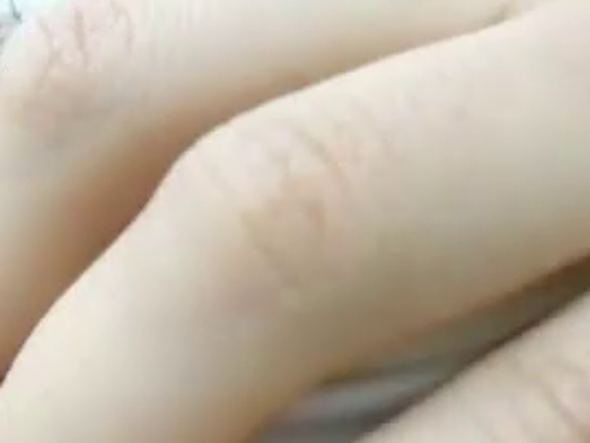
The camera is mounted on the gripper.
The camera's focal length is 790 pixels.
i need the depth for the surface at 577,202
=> 6.7 centimetres
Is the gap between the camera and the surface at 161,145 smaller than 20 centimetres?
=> Yes
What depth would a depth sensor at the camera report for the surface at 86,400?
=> 6.8 centimetres
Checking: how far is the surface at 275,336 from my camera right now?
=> 6.6 centimetres
